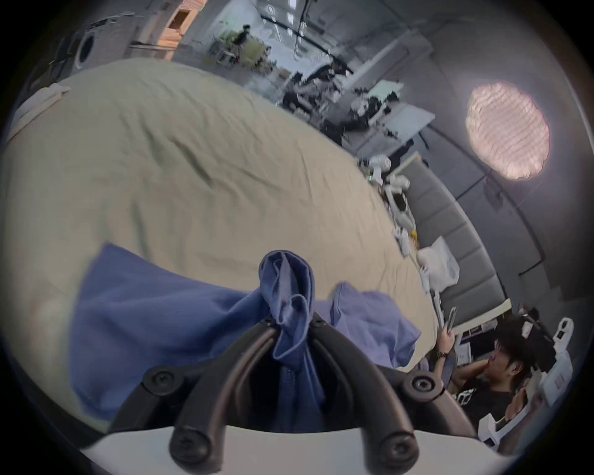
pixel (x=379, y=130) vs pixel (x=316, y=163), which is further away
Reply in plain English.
It's pixel (x=379, y=130).
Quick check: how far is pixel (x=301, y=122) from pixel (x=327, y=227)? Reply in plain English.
Around 72.8 cm, point to point.
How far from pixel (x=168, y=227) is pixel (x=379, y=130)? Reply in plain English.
~290.4 cm
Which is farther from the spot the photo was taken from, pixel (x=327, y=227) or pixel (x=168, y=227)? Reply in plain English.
It would be pixel (x=327, y=227).
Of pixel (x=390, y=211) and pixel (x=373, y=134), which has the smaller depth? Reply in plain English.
Pixel (x=390, y=211), by the look of it.
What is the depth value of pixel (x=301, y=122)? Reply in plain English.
Estimated at 78.1 cm.
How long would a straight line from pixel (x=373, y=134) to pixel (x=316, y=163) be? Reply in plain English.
I get 339.0 cm.
